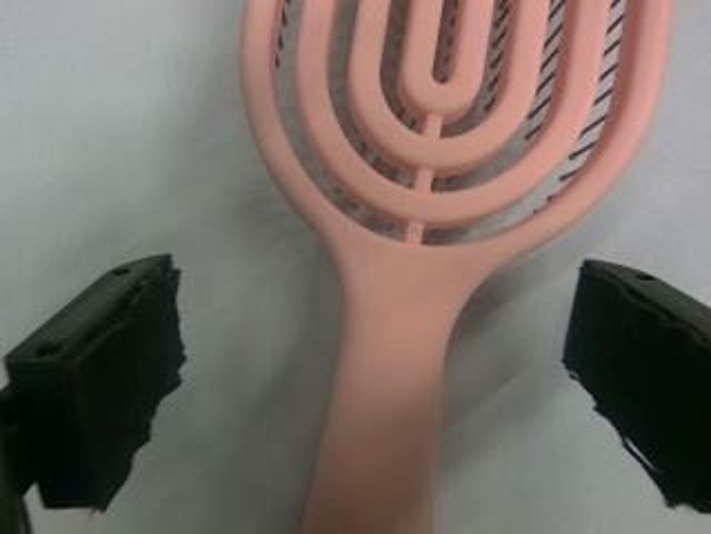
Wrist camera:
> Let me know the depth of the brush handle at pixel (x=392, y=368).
89 millimeters
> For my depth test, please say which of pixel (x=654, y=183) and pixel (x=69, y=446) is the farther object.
pixel (x=654, y=183)
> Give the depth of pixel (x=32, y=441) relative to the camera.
60 millimeters
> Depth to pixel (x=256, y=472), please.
112 millimeters
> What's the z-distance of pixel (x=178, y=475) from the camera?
111 millimeters
